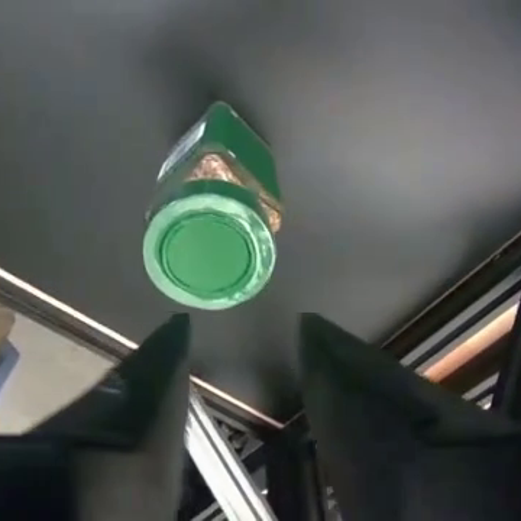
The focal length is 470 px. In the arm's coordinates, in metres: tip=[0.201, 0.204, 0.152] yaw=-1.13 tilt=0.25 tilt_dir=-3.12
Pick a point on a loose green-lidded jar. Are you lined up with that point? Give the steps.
Loose green-lidded jar: pixel (210, 253)
Going straight down, the gripper lands at: (260, 232)
Gap right in the picture ≈ -0.016 m
Gap up in the picture ≈ -0.008 m
Picture right, in the arm's axes = (cos(yaw), sin(yaw)) = (cos(-1.13), sin(-1.13)) = (0.427, -0.904)
Picture up, in the arm's axes = (-sin(yaw), cos(yaw)) = (0.904, 0.427)
Move = gap right × picture right + gap up × picture up = -0.016 × (0.427, -0.904) + (-0.008) × (0.904, 0.427) = (-0.014, 0.011) m
Goal = tip + move = (0.201, 0.204) + (-0.014, 0.011) = (0.187, 0.215) m
Distance to move = √((-0.014)² + 0.011²) = 0.018 m
Lined up (within 0.02 m)? 0.018 < 0.02, so yes
